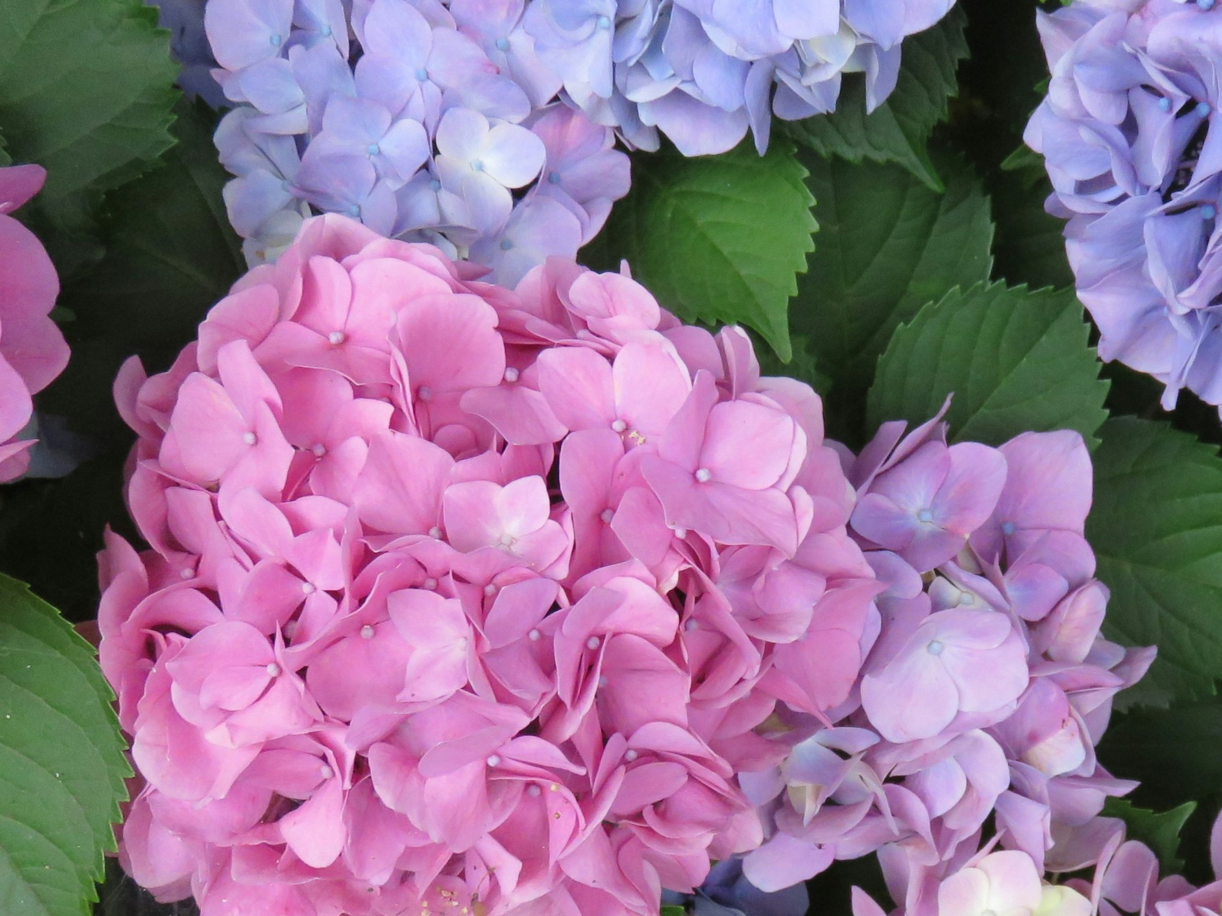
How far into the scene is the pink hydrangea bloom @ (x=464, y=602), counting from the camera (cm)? 44.0
